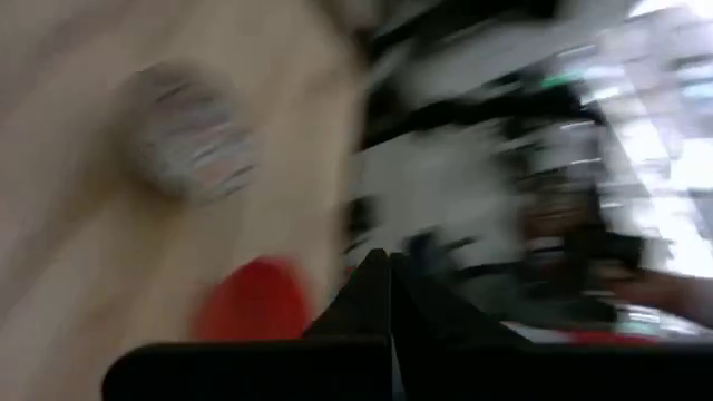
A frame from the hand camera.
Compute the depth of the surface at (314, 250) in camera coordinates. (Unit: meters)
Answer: 0.444 meters
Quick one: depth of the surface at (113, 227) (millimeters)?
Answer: 266 millimeters
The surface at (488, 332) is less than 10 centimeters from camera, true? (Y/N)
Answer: Y
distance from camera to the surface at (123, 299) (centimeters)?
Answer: 26.2 centimeters
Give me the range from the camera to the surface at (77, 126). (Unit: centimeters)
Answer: 26.0 centimeters
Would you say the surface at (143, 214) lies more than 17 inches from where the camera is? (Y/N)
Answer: N
